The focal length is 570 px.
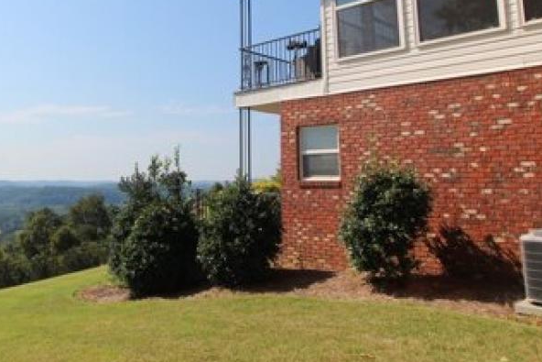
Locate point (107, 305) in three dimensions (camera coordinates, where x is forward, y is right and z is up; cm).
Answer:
(999, -286, -213)

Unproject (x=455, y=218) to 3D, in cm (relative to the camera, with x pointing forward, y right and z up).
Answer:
(886, 265, -50)

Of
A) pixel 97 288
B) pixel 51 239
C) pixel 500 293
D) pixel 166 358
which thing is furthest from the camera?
pixel 51 239

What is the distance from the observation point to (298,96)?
10.9 m

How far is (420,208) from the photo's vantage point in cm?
856

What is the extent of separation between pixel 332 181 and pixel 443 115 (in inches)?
93.2

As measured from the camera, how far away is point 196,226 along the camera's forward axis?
36.4 feet

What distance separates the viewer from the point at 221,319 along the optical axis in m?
7.78

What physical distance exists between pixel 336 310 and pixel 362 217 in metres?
1.50

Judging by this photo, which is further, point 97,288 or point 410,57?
point 97,288

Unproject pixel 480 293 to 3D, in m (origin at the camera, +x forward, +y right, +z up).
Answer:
(8.06, 2.68, -1.42)

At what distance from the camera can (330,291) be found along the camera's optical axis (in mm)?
8953

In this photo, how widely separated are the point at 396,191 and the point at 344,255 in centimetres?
228

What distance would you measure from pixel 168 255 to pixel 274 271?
6.41 ft

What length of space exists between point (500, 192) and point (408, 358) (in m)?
3.67

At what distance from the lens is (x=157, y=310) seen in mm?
8911

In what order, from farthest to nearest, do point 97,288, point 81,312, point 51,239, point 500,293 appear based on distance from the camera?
point 51,239 → point 97,288 → point 81,312 → point 500,293

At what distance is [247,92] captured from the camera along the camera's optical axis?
11901 millimetres

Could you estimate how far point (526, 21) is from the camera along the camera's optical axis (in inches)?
321

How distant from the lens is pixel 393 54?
31.4 feet

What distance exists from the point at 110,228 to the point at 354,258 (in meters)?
5.30

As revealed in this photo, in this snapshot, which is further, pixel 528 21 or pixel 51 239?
pixel 51 239

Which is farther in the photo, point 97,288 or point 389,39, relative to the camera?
point 97,288
